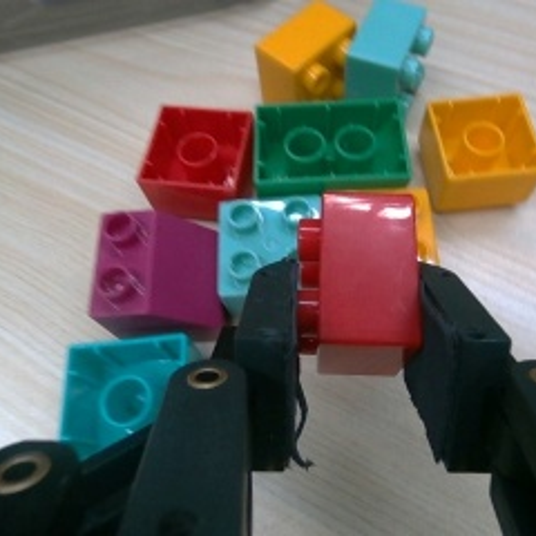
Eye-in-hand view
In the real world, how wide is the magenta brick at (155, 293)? 34 millimeters.
